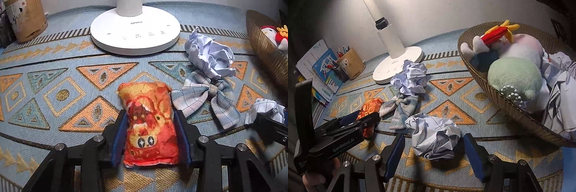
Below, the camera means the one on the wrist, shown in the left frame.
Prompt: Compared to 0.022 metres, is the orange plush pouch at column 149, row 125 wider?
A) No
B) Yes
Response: B

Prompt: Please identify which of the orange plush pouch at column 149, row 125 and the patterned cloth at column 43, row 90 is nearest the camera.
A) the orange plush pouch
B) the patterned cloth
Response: A

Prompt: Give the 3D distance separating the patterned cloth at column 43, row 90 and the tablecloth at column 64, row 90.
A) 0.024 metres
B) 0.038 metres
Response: B

